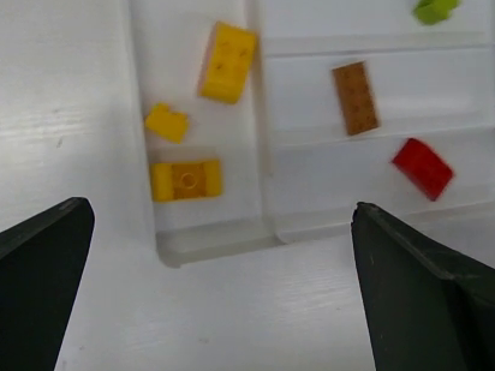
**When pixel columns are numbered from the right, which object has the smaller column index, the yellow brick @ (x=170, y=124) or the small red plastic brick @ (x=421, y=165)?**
the small red plastic brick

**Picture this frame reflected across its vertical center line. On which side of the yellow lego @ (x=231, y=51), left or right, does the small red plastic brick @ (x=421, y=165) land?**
left

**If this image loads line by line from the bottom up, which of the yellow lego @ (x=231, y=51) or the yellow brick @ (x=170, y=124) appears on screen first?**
the yellow brick

